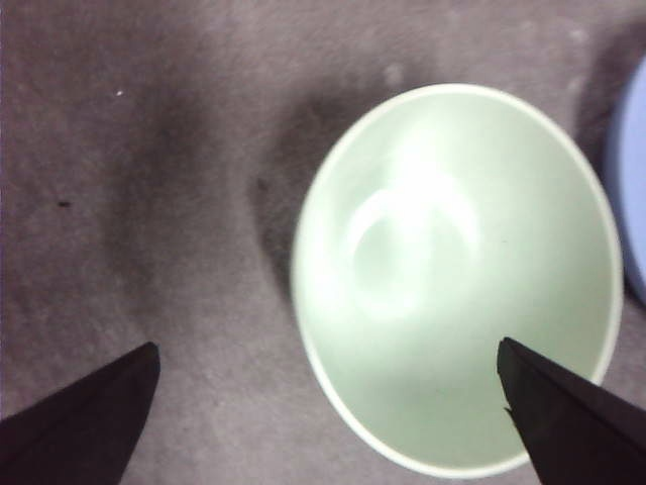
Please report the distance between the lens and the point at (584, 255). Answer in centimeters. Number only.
19.6
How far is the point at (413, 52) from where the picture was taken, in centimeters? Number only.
22.2
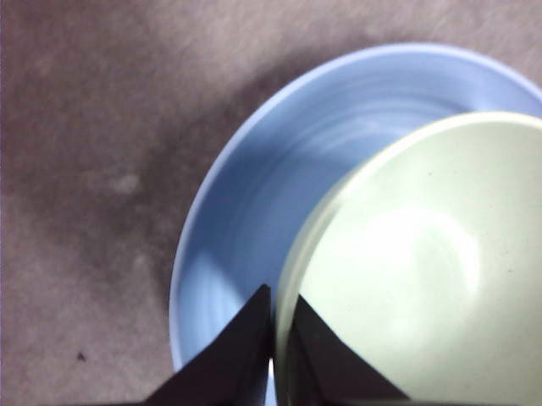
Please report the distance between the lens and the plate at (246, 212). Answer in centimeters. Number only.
15.2
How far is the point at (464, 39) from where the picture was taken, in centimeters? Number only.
18.4
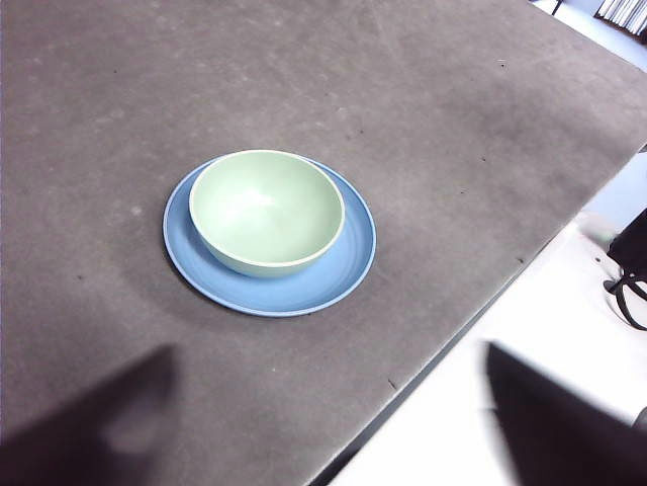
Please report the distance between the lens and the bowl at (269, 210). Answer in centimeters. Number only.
46.3
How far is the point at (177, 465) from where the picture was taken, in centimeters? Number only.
32.1
